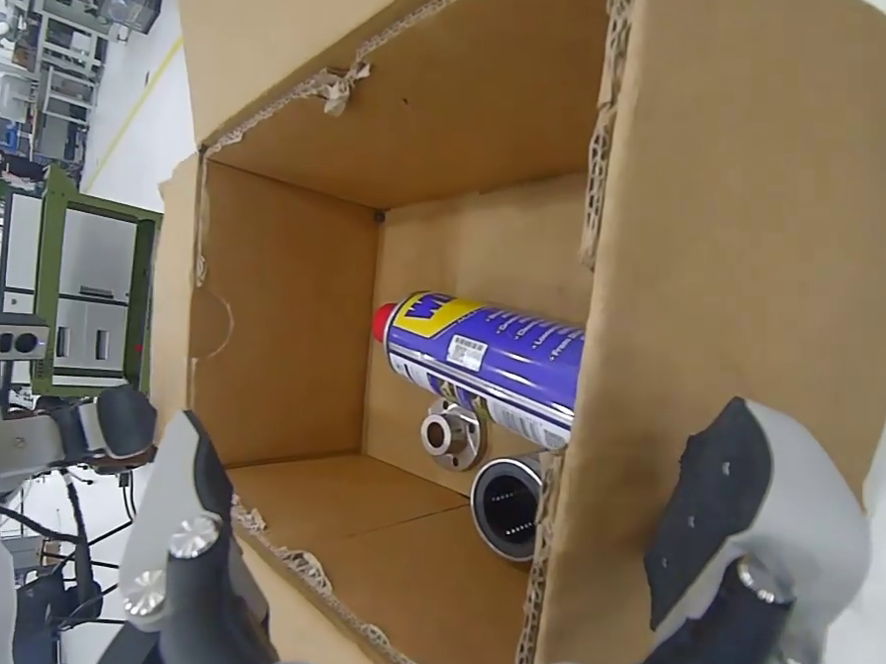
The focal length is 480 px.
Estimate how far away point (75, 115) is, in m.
4.99
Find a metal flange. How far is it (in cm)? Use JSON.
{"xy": [451, 433], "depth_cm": 33.7}
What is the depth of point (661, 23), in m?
0.10
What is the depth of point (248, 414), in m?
0.37
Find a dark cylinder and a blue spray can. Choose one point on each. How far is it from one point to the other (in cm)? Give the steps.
Dark cylinder: pixel (509, 505), depth ≈ 24.4 cm
Blue spray can: pixel (485, 349), depth ≈ 25.1 cm
Gap across the image ≈ 8.2 cm
Depth gap = 25.1 − 24.4 = 0.7 cm
Straight-line distance = √(gap across the image² + depth gap²) = √(8.2² + 0.7²) = 8.2 cm
